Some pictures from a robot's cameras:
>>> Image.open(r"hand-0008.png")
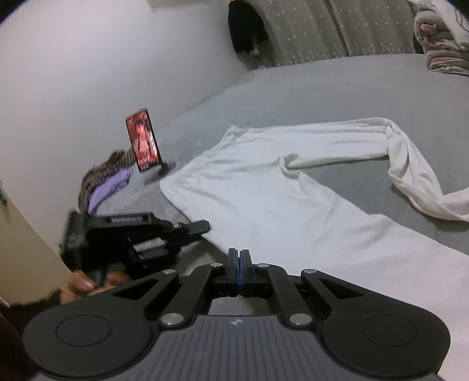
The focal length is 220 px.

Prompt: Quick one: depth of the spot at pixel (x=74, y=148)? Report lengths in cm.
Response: Its depth is about 133.4 cm.

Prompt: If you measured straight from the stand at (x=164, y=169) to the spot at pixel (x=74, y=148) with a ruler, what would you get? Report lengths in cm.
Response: I'd say 145.6 cm.

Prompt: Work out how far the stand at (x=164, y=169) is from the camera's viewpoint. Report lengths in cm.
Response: Its depth is about 46.0 cm.

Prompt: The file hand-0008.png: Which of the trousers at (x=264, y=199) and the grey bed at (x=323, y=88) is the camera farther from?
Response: It's the grey bed.

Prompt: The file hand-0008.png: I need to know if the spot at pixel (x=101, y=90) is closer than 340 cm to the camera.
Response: yes

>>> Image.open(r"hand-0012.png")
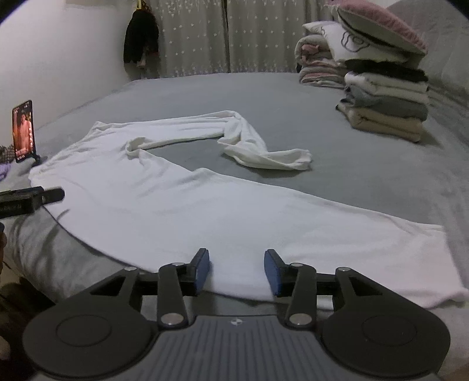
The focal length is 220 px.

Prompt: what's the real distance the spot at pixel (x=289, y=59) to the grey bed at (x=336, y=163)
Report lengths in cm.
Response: It comes to 235.2 cm.

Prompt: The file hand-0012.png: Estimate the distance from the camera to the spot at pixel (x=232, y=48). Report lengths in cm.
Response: That's 203.7 cm.

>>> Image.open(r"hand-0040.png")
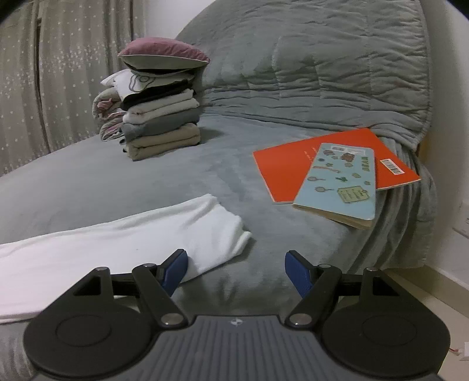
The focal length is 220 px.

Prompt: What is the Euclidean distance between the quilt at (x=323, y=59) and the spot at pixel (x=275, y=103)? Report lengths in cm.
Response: Approximately 20.0 cm.

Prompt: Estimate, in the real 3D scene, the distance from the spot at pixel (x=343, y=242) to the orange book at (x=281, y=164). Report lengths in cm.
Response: Straight line: 15.0 cm.

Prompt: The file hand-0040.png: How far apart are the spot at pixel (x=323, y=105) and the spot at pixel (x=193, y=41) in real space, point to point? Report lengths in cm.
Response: roughly 98.4 cm

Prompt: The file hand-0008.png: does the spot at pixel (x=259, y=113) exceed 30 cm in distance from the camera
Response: yes

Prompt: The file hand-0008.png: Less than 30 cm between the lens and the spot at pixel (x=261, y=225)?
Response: yes

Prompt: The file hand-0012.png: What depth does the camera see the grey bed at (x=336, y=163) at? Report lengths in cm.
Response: Estimated at 27.5 cm.

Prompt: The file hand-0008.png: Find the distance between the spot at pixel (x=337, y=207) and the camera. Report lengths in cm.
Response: About 21.5 cm.

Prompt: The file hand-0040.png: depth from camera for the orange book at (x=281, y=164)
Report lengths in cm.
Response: About 30.5 cm.

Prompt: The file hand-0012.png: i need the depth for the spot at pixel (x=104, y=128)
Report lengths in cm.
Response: Looks like 48.1 cm.

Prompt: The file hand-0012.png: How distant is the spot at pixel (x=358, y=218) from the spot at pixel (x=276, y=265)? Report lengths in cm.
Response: Straight line: 12.7 cm.

